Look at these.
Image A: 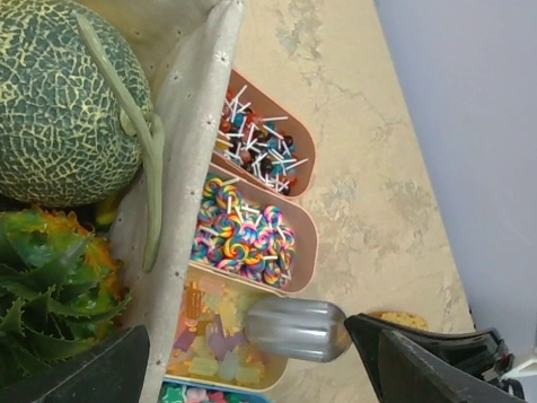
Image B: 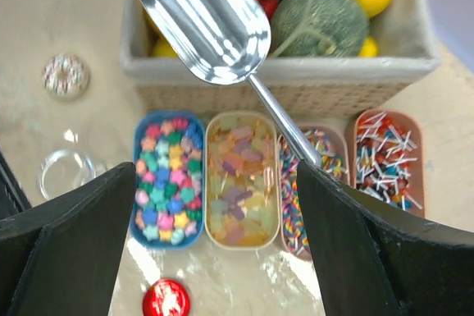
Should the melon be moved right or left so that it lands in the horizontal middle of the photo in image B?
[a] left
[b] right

a

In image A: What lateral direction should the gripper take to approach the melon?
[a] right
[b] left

b

